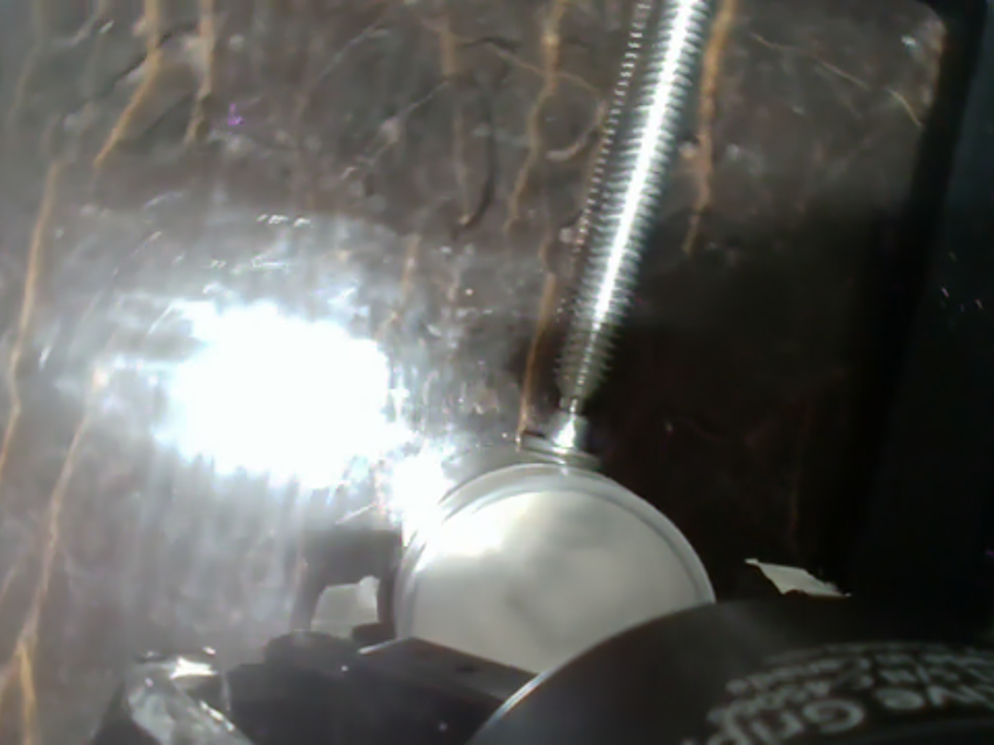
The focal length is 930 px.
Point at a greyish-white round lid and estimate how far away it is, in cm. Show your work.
Position in the image: (553, 561)
Edges: (396, 621), (658, 512)
Size in the image = √((658 - 396)² + (621 - 512)²) = 284 px
Real size ≈ 6.1 cm
Depth = focal length × real size / size in the image = 930 × 6.1 / 284 = 20.0 cm
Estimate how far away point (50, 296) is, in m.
0.27
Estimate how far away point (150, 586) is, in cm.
27.2
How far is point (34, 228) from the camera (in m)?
0.27
